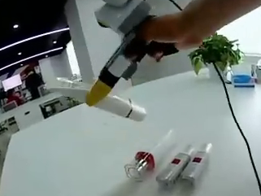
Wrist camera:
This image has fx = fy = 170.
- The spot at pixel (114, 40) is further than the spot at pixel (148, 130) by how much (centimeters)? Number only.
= 245.3
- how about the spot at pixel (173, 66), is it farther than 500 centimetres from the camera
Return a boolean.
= False
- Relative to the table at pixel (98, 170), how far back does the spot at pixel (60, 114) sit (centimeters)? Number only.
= 69.7
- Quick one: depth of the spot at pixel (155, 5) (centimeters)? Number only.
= 295.2
